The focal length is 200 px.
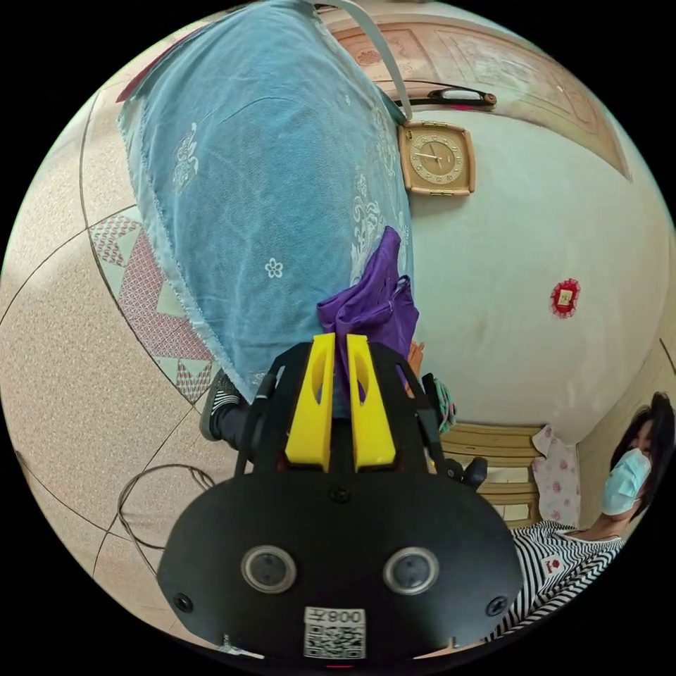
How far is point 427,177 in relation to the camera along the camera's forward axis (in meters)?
0.71

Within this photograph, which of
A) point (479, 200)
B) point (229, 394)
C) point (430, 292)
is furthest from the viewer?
point (430, 292)

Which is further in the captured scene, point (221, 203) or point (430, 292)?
point (430, 292)

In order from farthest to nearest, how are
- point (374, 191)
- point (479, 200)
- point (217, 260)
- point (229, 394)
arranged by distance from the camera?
point (479, 200), point (229, 394), point (374, 191), point (217, 260)

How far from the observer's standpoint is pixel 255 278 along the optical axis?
0.22m

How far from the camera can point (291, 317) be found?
240 mm

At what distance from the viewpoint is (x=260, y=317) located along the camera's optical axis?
25.5 centimetres

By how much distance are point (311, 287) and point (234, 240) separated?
11.3cm

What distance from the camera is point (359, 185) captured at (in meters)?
0.26

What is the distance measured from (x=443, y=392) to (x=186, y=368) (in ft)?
4.63

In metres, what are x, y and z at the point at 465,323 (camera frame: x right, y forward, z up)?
(0.858, 1.194, 0.124)

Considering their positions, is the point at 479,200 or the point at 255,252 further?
the point at 479,200

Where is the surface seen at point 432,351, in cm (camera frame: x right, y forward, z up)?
(71.7, 144.1, -7.8)

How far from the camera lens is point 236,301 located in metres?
0.26

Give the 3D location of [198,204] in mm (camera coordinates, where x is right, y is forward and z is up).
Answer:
(-180, 173, 173)

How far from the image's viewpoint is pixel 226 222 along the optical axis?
0.19 m

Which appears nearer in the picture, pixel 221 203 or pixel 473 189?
pixel 221 203

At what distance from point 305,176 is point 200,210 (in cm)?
14.7

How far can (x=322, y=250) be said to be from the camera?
20.0 centimetres

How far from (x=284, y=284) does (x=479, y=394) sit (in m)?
1.94

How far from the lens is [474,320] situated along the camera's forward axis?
114.9 cm

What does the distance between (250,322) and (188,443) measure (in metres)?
0.61

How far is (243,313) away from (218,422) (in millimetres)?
435
